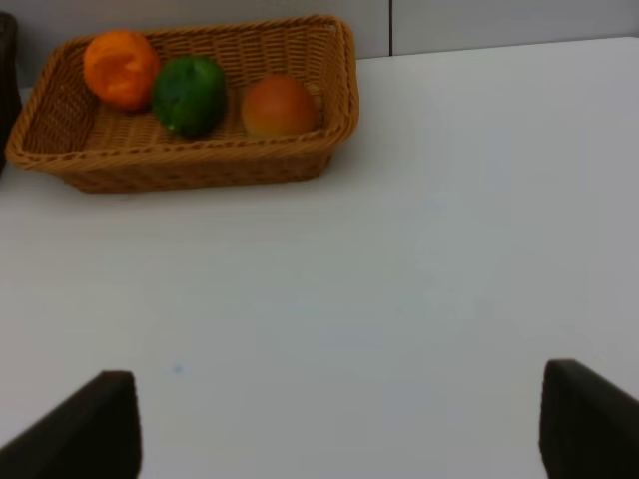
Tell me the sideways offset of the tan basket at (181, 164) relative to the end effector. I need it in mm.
Should be 113 mm to the left.
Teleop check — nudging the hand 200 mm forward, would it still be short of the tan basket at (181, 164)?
yes
